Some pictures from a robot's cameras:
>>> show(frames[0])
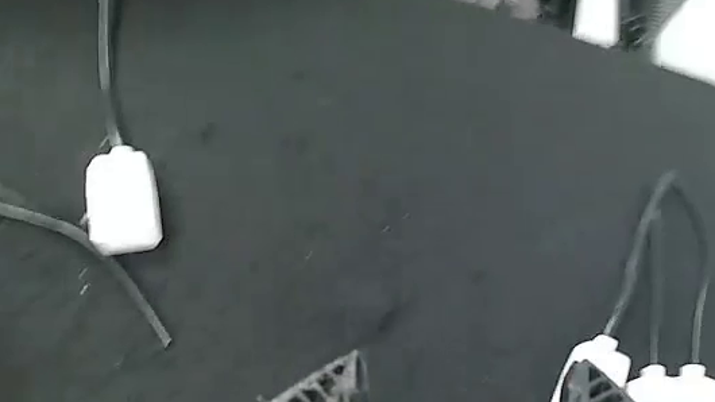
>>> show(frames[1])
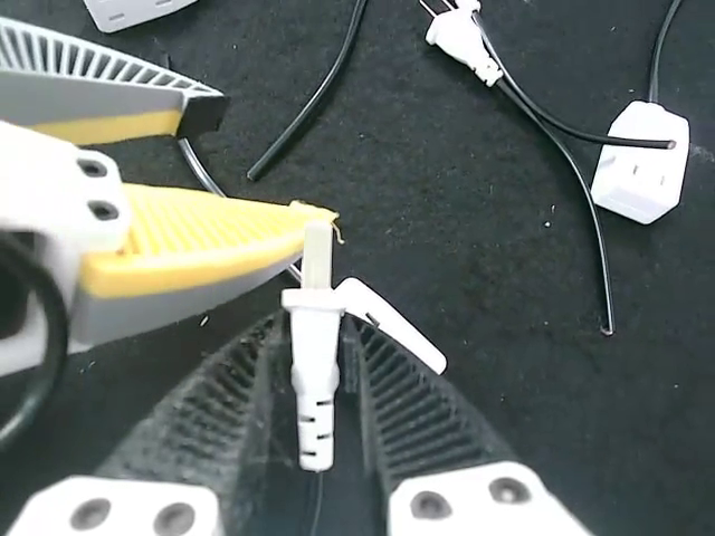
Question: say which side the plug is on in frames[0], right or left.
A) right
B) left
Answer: B

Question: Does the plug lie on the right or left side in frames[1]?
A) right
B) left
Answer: A

